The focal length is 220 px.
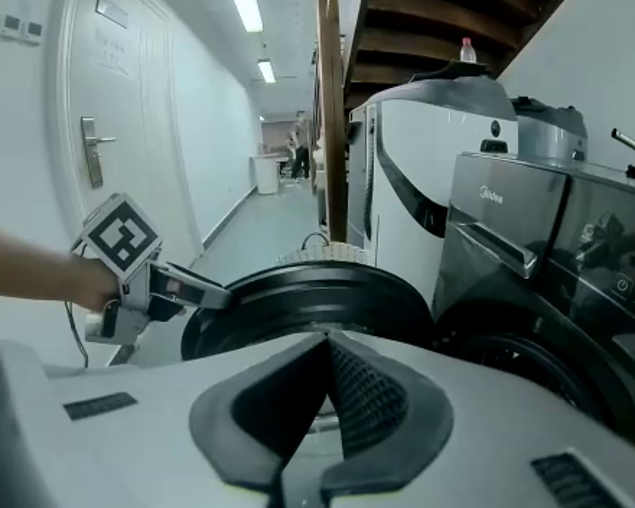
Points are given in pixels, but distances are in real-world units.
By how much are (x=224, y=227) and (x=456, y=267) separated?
2.510 m

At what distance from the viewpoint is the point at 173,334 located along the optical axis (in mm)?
1150

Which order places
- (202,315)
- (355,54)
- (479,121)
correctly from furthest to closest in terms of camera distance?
(355,54), (479,121), (202,315)

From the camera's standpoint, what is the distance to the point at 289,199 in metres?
3.305

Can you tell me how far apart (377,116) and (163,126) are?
5.058 ft

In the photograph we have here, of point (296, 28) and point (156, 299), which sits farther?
point (296, 28)

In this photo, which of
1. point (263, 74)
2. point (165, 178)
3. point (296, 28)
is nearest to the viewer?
point (165, 178)

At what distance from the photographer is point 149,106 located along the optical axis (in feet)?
3.476

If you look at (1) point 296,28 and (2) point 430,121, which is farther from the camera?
(1) point 296,28

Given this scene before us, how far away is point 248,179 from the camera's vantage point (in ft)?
11.838

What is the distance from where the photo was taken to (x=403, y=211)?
66.5 cm

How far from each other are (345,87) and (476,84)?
43.84 inches

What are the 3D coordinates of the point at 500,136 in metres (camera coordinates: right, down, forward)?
(0.576, -0.354, 0.492)

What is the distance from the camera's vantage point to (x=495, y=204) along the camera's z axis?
0.753 feet

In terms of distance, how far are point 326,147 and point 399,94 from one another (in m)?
0.950

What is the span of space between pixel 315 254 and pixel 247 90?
4050mm

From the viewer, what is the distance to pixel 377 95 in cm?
67.3

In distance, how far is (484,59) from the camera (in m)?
0.959

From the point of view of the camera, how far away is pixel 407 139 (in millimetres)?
578

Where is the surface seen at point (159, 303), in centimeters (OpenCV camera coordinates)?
(-19.9, 6.7, 24.6)

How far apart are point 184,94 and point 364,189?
1858 mm

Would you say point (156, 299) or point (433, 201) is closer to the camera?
point (156, 299)

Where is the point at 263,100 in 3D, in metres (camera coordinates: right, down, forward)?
(-1.076, -2.883, 3.481)
